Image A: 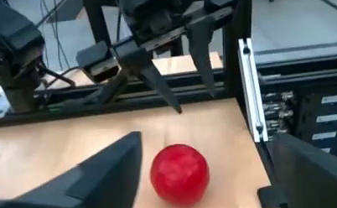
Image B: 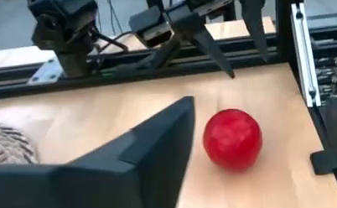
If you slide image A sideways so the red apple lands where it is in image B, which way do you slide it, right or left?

right

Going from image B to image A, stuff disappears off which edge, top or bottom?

bottom

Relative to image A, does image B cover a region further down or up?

down

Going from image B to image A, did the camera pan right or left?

right

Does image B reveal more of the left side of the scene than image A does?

yes

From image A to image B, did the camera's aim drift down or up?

down

